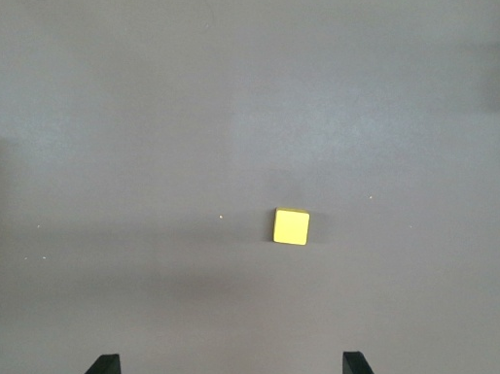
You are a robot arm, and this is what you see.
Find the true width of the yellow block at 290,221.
Approximately 5.0 cm.
